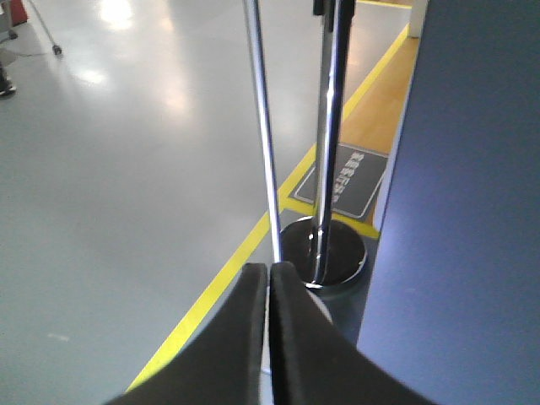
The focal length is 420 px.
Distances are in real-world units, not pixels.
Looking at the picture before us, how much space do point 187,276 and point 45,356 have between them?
18.04 inches

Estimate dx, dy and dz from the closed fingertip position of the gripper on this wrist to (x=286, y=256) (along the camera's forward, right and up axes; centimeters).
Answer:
(119.5, 5.4, -18.2)

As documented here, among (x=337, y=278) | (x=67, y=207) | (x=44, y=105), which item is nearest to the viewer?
(x=337, y=278)

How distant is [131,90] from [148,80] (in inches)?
5.06

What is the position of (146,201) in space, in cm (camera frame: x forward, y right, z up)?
(164.5, -48.8, -4.7)

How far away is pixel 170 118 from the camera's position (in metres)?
2.078

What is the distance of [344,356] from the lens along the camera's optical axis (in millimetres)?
72

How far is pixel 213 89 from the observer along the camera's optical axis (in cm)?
229.0

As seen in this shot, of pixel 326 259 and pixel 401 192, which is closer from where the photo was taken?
pixel 401 192

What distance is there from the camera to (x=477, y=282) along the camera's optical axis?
0.417 metres

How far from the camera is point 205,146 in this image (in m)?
1.902

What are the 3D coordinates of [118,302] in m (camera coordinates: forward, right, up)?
(1.319, -0.479, -0.359)

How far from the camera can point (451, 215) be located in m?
0.410

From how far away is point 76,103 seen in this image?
2231mm

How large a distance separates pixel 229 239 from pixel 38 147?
3.681ft

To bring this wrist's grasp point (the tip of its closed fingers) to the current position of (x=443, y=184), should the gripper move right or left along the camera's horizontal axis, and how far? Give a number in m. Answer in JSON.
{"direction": "right", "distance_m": 0.170}

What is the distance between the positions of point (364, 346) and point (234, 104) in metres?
1.709

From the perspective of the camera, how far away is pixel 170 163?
5.949ft

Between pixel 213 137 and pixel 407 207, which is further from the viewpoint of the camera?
pixel 213 137

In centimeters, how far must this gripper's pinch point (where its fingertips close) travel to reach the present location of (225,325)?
3.8

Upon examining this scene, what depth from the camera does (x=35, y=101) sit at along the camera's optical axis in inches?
90.37

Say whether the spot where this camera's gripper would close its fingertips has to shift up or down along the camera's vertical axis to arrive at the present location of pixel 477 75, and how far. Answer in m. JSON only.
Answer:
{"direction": "up", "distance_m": 0.132}

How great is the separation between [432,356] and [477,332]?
6.5cm

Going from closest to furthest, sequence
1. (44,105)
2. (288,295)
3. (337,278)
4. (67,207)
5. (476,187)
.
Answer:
(288,295) → (476,187) → (337,278) → (67,207) → (44,105)

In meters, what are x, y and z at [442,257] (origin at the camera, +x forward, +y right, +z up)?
(0.426, 0.178, -0.070)

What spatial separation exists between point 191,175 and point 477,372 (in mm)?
1447

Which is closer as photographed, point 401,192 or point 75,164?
point 401,192
